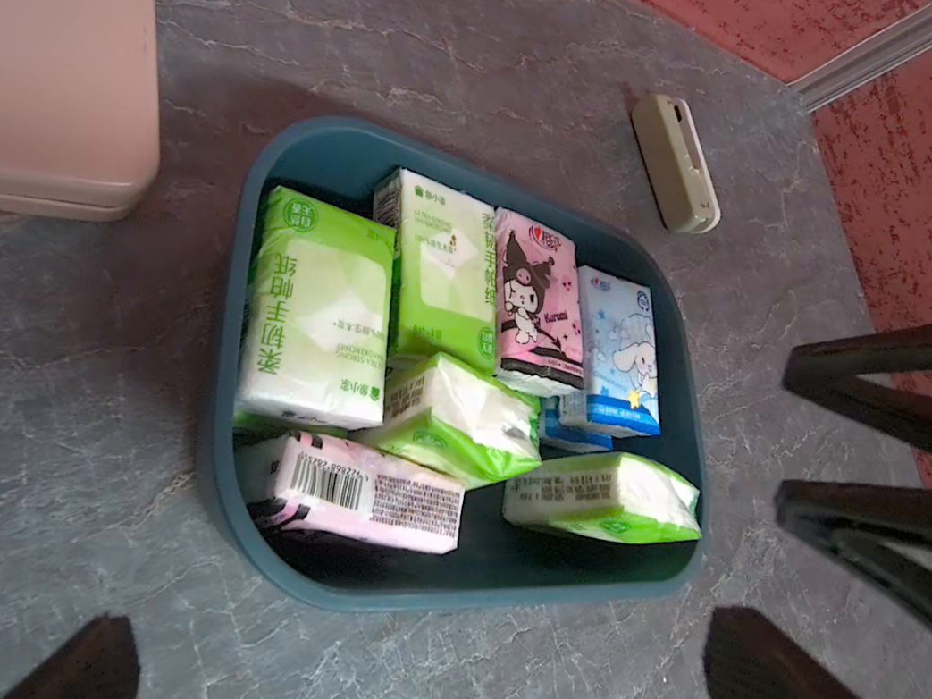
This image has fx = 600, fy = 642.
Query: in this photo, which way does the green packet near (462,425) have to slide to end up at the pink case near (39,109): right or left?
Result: left
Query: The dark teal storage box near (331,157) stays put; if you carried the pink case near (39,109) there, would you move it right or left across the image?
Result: right
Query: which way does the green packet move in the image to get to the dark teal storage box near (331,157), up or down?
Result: up
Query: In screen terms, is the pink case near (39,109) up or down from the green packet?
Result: up
